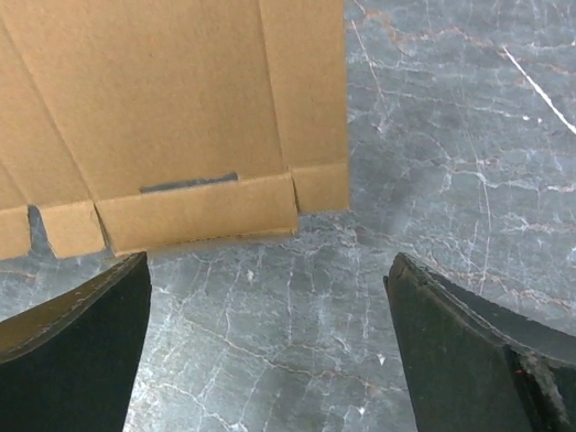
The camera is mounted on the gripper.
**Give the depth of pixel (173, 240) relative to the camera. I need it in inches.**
about 7.8 inches

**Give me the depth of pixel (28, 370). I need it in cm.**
about 7.2 centimetres

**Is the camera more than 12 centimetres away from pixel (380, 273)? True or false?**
true

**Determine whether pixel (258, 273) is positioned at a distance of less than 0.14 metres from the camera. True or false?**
false

